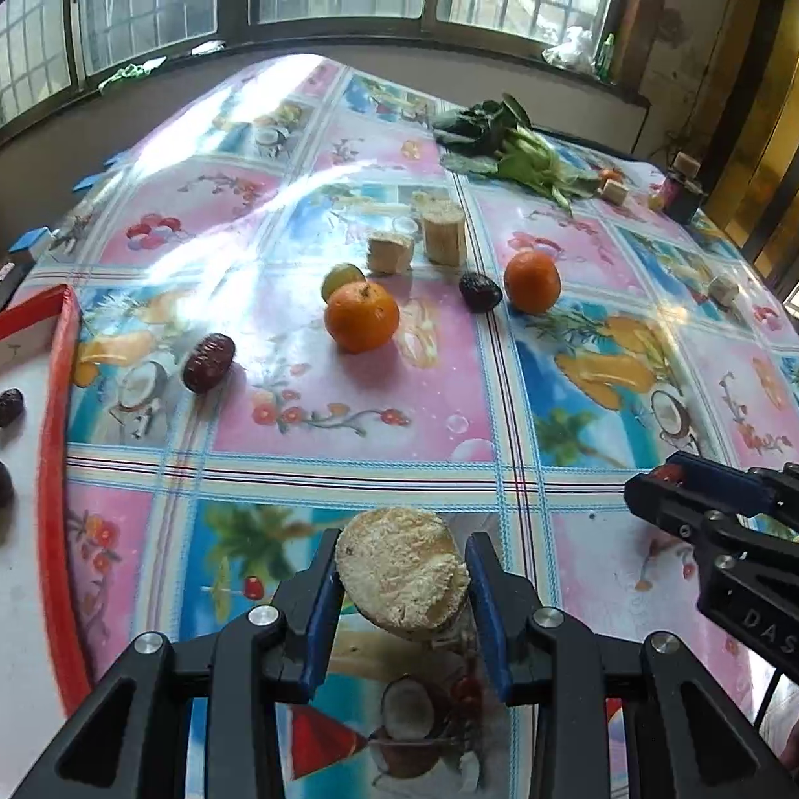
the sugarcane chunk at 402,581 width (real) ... 31 mm
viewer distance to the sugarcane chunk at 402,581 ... 96 mm
